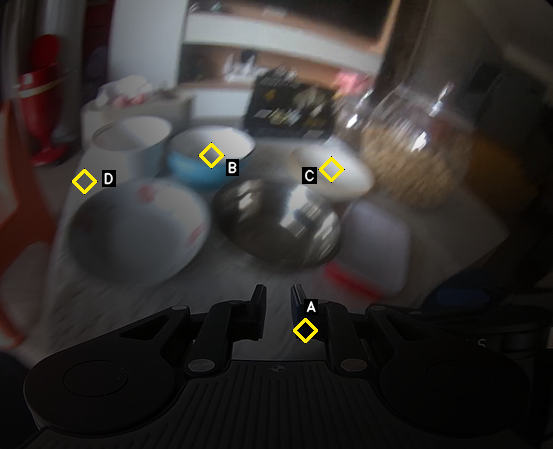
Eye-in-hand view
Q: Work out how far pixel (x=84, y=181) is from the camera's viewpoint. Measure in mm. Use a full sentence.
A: In camera coordinates, pixel (x=84, y=181) has a depth of 366 mm.
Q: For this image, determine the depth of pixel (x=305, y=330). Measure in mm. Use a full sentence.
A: Pixel (x=305, y=330) lies at roughly 103 mm from the camera.
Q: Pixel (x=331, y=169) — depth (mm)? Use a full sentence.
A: In this image, the depth of pixel (x=331, y=169) is roughly 492 mm.
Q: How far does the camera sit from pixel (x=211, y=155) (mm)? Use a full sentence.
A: In this image, the depth of pixel (x=211, y=155) is roughly 457 mm.
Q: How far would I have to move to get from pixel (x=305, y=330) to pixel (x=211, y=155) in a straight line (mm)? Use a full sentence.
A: The estimated distance from pixel (x=211, y=155) to pixel (x=305, y=330) is 419 mm.
